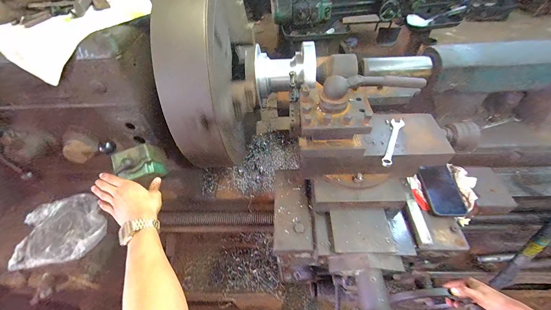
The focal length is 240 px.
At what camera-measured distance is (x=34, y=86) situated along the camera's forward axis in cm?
51.4

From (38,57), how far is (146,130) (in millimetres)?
228

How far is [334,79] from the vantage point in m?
0.470

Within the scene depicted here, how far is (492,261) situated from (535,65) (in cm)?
79.5

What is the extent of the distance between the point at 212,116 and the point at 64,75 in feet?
1.077

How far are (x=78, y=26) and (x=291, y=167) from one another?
64.1 centimetres

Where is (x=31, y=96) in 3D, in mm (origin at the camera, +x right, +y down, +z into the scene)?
(-551, -132, 533)

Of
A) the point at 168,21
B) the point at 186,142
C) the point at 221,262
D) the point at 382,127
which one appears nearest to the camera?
the point at 168,21

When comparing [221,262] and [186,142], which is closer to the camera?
[186,142]

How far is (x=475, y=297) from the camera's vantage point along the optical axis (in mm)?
521

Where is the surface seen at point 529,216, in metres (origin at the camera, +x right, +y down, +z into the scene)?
(0.789, 0.191, 0.732)

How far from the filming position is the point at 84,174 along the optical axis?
2.303 ft

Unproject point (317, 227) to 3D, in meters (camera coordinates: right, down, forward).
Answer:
(0.101, 0.175, 0.567)

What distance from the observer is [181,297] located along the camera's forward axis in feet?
1.039

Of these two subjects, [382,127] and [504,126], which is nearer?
[382,127]

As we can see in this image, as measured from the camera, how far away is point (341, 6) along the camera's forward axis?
231.5 centimetres

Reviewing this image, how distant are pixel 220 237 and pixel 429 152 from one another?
81.6cm

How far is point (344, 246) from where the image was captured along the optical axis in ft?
1.681

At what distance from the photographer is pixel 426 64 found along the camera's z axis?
0.627 meters

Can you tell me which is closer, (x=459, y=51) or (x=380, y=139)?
(x=380, y=139)

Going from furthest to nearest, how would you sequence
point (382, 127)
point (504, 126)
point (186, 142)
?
point (504, 126), point (382, 127), point (186, 142)

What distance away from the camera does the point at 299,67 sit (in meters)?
0.591

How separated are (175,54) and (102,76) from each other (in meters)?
0.194
